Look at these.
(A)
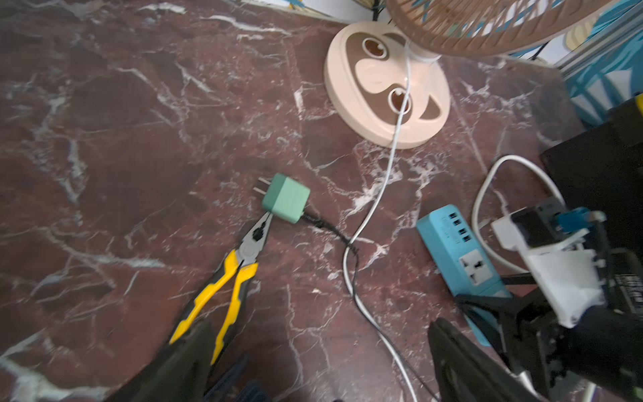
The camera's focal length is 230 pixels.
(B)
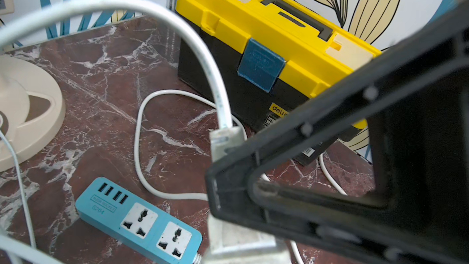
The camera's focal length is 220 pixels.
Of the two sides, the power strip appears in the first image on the right.
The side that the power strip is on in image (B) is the left.
